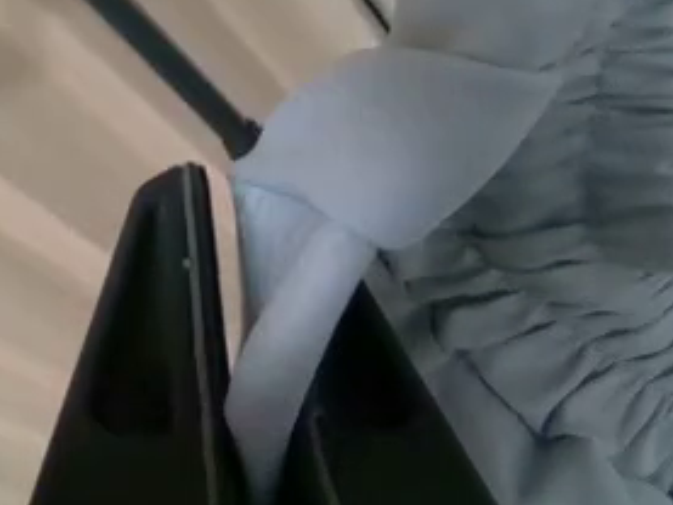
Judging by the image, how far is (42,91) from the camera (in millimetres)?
680

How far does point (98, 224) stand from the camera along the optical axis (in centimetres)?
84.3

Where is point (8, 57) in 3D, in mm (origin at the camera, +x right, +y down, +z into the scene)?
(-283, -171, 642)

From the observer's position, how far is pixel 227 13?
694 mm

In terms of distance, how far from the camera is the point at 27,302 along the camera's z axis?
0.904 m

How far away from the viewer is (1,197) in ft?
2.529

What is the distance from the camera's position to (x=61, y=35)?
0.658m

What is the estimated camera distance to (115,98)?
72.2cm

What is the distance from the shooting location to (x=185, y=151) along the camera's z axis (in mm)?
808

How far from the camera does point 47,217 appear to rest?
0.812 metres
